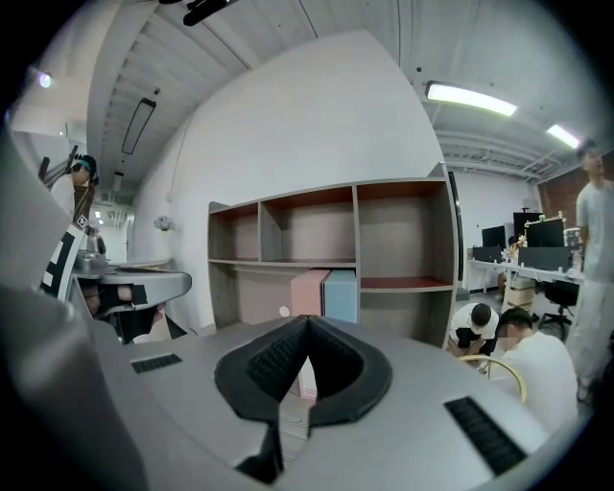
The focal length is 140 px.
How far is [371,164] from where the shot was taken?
445 millimetres

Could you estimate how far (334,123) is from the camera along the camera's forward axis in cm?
49.2

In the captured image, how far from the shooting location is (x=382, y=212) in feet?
1.419

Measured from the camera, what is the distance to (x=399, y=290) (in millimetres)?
302

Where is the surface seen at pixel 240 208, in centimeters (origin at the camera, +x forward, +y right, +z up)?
(51.9, -26.0, 13.8)

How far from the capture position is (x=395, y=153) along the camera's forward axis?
413mm

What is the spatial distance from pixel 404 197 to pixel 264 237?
47.8cm

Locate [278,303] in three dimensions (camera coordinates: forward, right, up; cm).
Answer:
(56.7, -12.0, -24.4)

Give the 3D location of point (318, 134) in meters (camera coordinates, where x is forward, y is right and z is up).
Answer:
(0.515, 0.046, 0.456)

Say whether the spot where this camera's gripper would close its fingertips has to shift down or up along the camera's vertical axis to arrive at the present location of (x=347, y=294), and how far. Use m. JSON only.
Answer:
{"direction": "down", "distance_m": 0.033}

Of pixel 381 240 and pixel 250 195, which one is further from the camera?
pixel 250 195

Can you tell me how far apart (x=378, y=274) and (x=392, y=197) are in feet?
0.831

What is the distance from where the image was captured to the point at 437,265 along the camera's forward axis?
33.8cm

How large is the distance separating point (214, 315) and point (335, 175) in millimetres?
789

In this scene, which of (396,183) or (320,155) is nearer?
(396,183)

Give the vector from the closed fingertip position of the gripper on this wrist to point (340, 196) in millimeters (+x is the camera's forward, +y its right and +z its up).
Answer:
(320, 106, 202)

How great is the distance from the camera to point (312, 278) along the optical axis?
11.24 inches

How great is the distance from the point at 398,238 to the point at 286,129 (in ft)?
2.193

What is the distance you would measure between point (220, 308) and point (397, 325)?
743mm

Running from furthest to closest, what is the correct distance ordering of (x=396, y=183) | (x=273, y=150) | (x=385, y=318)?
(x=273, y=150)
(x=385, y=318)
(x=396, y=183)

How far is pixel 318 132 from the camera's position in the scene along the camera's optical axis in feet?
1.697

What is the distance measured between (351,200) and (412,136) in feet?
1.148

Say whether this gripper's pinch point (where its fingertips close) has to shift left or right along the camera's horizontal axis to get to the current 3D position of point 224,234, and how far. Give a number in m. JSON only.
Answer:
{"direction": "left", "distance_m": 0.397}

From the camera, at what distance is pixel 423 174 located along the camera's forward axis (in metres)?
0.381

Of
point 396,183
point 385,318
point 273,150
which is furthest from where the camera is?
point 273,150

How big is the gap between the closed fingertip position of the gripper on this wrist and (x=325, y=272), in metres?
0.242
